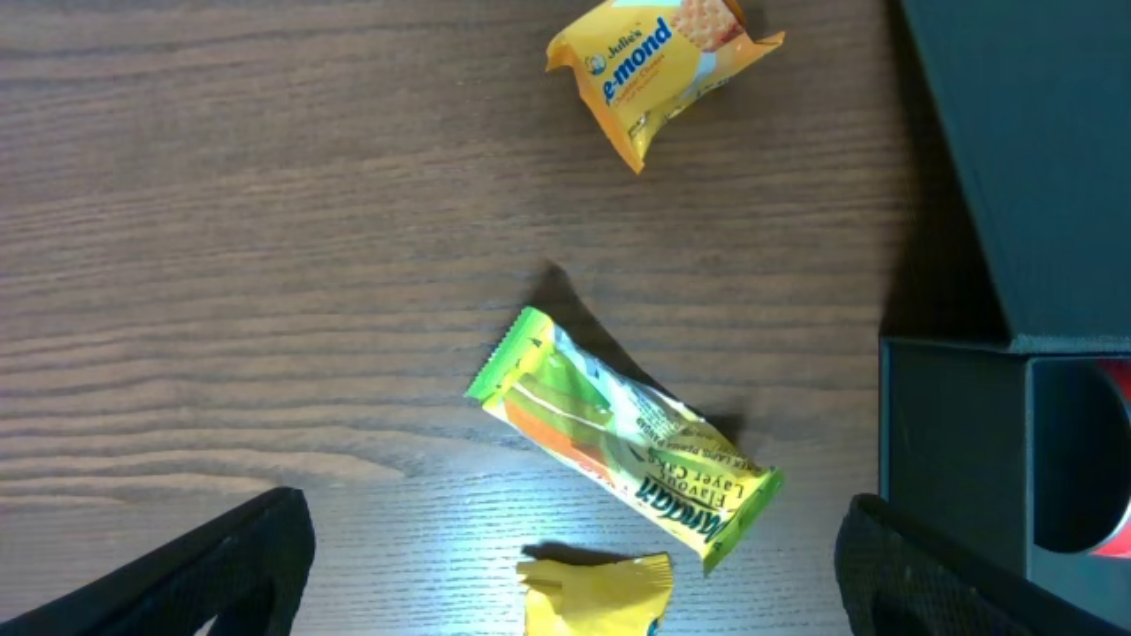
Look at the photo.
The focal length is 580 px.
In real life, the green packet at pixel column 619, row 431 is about 0.12 m long.
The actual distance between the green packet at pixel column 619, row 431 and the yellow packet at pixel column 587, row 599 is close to 0.07 m.
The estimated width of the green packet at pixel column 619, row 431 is 0.05 m.
